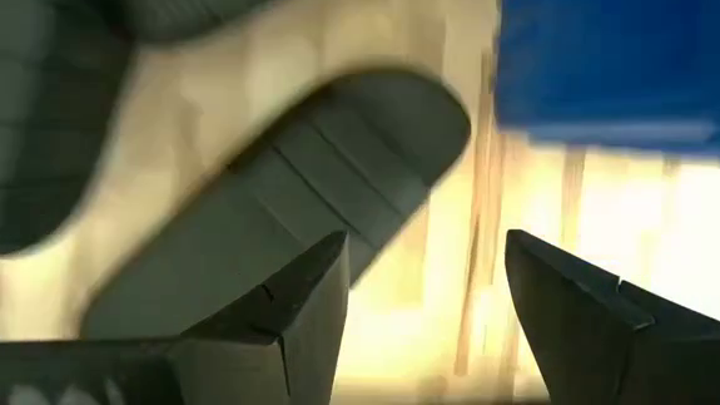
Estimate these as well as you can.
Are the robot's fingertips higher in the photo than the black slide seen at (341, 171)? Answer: No.
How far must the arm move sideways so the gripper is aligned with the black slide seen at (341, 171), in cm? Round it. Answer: For the black slide seen at (341, 171): 4 centimeters to the left.
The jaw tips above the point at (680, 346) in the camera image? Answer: Yes.
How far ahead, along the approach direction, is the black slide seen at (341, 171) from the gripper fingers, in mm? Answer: 123 millimeters more.
